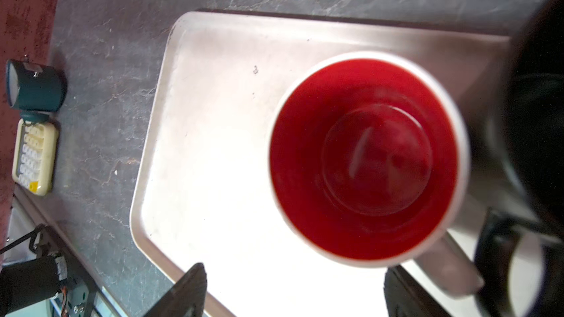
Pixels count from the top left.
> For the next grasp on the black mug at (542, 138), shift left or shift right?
right
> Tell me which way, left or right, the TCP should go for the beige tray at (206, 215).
left
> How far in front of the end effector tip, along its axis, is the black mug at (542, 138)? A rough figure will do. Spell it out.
forty-nine millimetres
